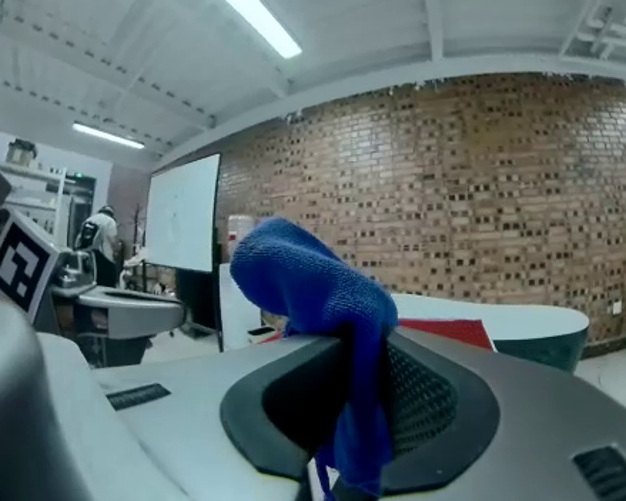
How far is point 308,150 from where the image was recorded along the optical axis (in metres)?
2.25

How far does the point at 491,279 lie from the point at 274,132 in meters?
2.86

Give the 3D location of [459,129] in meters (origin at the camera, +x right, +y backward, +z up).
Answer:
(1.261, -1.420, 1.061)

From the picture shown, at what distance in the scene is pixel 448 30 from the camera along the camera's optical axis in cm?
120.8

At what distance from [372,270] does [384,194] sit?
0.69 m

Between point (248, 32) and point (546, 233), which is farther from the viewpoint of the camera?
point (248, 32)

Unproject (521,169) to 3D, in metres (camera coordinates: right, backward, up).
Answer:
(1.681, -1.166, 0.630)

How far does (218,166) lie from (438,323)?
191.4 cm

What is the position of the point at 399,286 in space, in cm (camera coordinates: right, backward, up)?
(72.9, -175.4, -32.2)

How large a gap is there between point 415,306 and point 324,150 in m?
1.75

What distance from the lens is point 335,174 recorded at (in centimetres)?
206.9

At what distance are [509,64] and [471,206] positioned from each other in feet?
5.28

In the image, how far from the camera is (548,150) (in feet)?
3.31

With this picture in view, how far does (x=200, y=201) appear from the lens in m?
1.84

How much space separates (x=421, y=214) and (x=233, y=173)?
99.00 inches

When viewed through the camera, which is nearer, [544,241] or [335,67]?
[544,241]

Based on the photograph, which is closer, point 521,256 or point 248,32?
point 521,256

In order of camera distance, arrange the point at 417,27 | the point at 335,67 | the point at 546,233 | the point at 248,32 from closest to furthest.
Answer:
1. the point at 546,233
2. the point at 417,27
3. the point at 248,32
4. the point at 335,67

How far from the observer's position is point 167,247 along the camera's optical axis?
210.7cm

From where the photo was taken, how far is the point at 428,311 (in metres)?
1.35

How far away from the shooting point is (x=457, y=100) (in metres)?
1.41

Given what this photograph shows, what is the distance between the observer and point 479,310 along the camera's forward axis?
1.28 meters

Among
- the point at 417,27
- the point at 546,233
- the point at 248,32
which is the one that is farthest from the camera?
the point at 248,32
